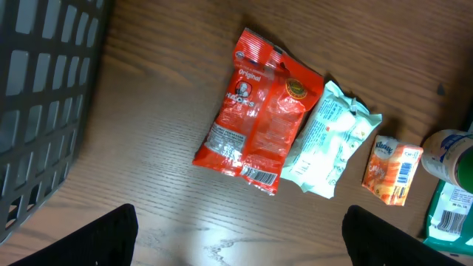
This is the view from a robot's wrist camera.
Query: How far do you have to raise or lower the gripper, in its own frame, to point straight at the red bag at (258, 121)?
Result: 0.034 m down
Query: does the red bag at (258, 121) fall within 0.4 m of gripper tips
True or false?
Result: True
